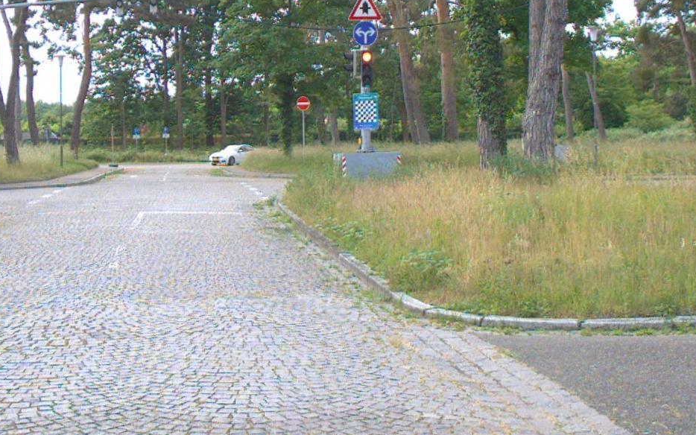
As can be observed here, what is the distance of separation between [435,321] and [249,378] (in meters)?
3.54

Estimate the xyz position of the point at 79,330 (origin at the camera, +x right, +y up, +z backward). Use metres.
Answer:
(-2.17, -0.88, -9.67)

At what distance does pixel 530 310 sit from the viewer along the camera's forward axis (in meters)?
10.8

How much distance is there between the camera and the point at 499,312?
1087 cm

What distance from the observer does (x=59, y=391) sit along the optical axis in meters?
7.29

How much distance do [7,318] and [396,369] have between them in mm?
4051

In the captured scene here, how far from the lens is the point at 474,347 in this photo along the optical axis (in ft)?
31.3

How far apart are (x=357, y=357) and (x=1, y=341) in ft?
9.39

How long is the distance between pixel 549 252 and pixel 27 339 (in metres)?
5.14

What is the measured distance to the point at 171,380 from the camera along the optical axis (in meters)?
7.57

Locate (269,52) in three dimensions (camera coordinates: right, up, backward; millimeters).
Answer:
(-3716, 7464, -56727)

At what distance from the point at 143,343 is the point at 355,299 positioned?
3.41m

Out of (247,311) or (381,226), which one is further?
(381,226)

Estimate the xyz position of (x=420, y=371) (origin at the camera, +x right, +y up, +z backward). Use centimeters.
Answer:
(48, -98, -824)

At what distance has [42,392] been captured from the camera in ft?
23.9

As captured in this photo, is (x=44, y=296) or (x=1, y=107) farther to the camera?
(x=1, y=107)

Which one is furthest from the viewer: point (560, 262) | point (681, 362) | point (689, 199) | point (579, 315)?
point (689, 199)

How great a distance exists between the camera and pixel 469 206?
49.1ft

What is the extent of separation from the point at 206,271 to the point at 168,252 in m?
2.41

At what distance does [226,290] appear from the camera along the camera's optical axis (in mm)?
12620

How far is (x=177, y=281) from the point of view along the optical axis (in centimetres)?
1325

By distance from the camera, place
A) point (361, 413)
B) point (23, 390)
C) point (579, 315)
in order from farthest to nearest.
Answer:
point (579, 315), point (23, 390), point (361, 413)

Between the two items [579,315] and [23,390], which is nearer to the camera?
[23,390]
